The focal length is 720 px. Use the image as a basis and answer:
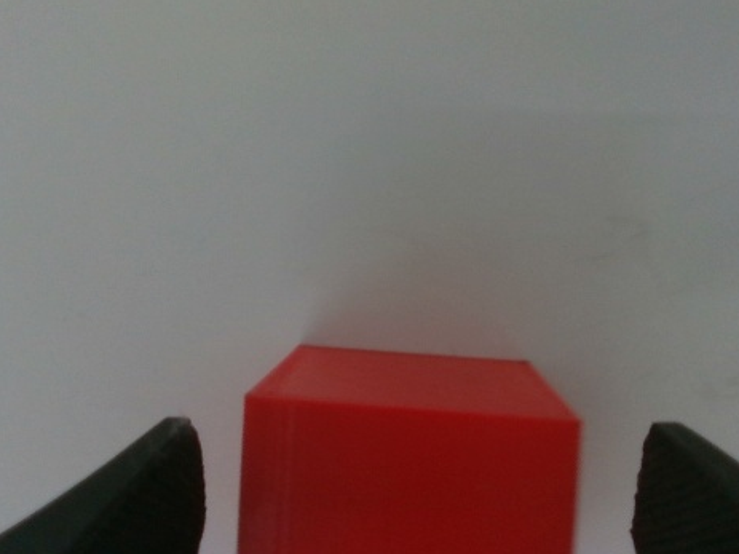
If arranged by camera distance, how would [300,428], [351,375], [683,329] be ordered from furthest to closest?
[683,329]
[351,375]
[300,428]

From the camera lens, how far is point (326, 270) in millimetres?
155

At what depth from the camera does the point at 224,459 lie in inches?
6.17

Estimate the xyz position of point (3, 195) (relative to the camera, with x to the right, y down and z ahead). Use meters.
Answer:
(-0.079, -0.018, 0.158)

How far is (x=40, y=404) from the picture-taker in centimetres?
15.8

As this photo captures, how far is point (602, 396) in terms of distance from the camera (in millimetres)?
154

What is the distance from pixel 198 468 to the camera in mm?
119

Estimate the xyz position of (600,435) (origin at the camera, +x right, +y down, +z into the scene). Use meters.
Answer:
(0.049, 0.034, 0.154)

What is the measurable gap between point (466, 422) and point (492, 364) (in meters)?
0.046

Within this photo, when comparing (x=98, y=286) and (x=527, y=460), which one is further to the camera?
(x=98, y=286)

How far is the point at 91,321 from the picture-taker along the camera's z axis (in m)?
0.157

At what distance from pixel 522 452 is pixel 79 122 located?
115 mm

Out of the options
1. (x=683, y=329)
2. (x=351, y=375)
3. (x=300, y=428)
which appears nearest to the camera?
(x=300, y=428)

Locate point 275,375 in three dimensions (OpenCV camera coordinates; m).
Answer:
(-0.018, 0.018, 0.134)

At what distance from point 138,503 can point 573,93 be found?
0.116 meters

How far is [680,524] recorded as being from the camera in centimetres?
10.2

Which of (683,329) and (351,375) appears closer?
(351,375)

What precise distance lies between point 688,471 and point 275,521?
0.194 ft

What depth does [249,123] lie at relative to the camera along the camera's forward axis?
15.6 centimetres

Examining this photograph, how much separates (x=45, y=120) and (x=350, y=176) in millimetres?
67

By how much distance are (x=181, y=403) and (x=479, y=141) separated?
8.6cm

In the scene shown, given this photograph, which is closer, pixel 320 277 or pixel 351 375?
pixel 351 375

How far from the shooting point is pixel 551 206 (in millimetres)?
154
